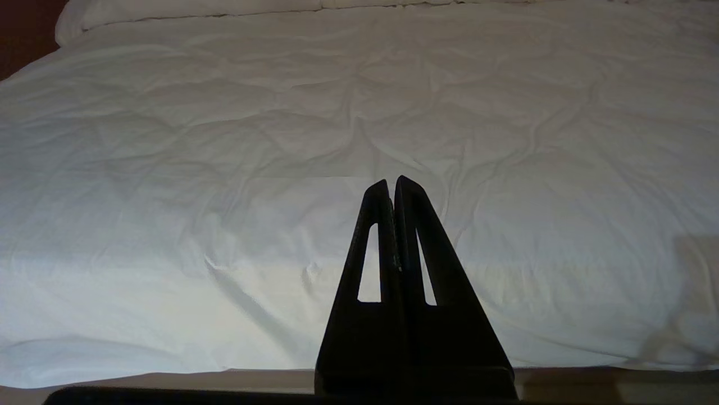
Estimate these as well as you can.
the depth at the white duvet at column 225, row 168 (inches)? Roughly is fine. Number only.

21

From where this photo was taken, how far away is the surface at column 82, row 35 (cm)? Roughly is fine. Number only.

101

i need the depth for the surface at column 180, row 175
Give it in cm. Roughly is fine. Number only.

53

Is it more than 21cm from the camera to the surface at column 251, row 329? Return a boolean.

true

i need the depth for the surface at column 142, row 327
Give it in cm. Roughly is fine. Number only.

53

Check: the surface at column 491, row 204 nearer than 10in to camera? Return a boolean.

false

